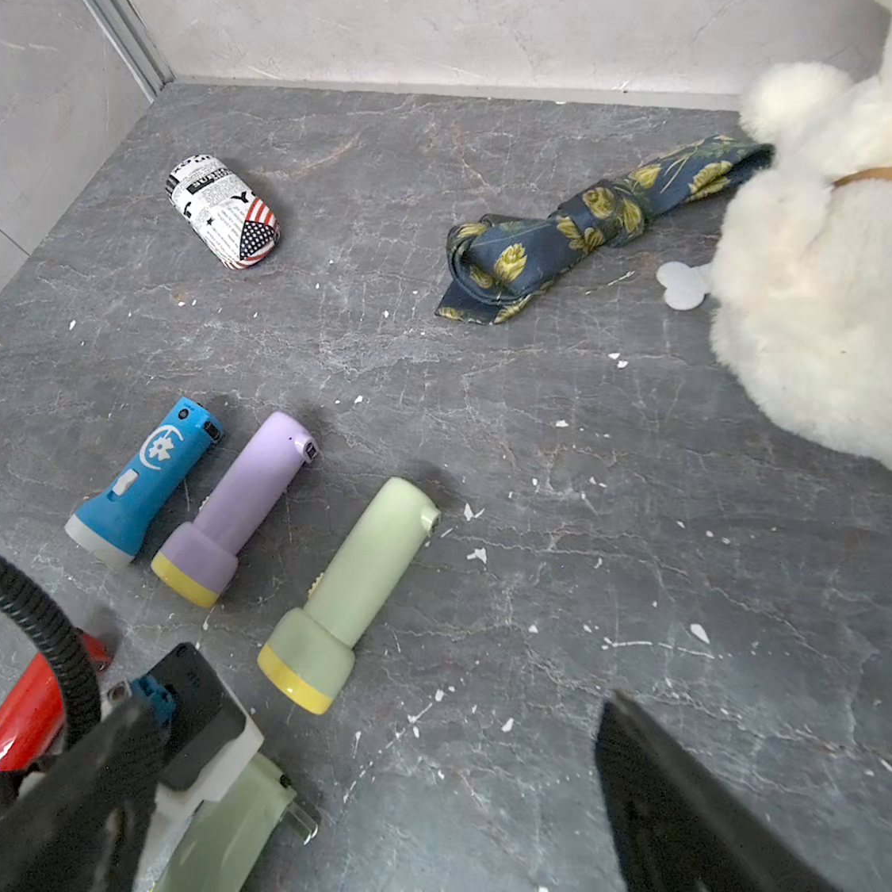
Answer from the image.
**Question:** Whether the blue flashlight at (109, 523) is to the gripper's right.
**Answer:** Nope

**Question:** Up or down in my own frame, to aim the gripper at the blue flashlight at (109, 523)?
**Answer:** down

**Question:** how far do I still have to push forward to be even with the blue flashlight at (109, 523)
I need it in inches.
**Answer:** 8.7

